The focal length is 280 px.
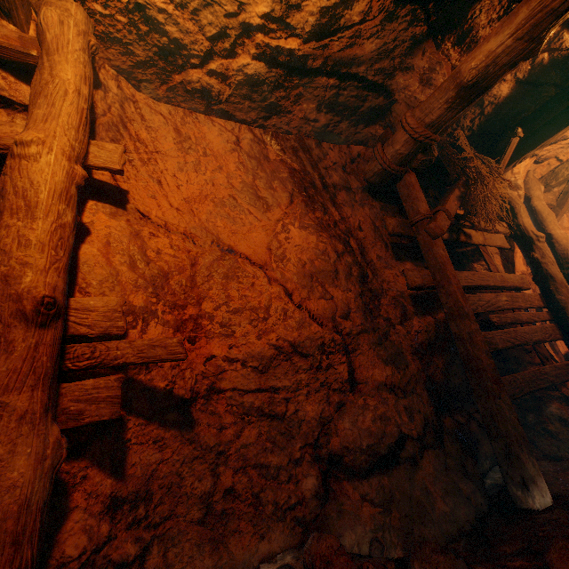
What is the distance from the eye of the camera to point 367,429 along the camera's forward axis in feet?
9.00

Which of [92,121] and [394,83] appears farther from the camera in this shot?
[394,83]

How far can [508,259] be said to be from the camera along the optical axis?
4.96 metres

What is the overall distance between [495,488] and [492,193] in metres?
3.63

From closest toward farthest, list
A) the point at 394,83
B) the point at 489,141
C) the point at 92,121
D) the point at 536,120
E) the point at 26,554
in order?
the point at 26,554
the point at 92,121
the point at 394,83
the point at 536,120
the point at 489,141

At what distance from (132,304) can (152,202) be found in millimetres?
1165

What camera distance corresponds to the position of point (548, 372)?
3.65m

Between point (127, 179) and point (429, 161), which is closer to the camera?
point (127, 179)

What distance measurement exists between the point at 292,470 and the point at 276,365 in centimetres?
89

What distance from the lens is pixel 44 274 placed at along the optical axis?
1.49m

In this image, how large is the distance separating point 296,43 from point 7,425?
3.60 m

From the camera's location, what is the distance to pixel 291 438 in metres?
2.55

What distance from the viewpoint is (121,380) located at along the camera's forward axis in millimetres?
1698

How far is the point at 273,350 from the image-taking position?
2.62m

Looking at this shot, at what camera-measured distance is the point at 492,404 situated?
2785mm

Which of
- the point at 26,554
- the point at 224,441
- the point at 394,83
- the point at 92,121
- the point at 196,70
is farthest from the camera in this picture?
the point at 394,83

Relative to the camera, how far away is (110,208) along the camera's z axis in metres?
2.38

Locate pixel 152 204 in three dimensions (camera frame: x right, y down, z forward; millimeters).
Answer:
(-1277, -778, 2752)

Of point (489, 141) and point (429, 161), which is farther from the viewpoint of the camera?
point (489, 141)

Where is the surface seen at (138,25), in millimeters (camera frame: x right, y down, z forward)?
(-1295, -2295, 2520)

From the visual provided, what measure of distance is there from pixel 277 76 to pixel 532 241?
4581 mm

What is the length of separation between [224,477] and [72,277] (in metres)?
1.84

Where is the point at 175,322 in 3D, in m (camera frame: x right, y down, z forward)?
(-0.90, 0.31, 2.36)
